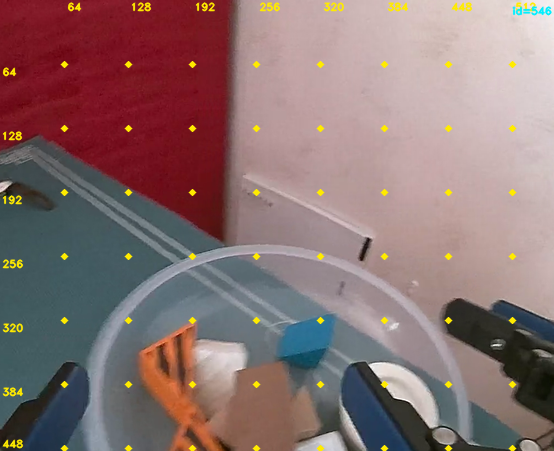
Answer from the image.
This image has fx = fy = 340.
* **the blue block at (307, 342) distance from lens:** 20.5 centimeters
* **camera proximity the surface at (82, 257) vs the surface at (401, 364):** the surface at (401, 364)
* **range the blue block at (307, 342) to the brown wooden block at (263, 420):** 7.5 centimeters
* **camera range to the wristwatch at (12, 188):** 31.8 centimeters
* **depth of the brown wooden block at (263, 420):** 13.5 centimeters
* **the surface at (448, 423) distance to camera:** 16.5 centimeters
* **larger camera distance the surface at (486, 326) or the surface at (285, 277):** the surface at (285, 277)
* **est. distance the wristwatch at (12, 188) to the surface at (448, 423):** 48.3 centimeters
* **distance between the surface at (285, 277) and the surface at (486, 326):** 16.5 centimeters
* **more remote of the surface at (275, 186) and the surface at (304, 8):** the surface at (275, 186)
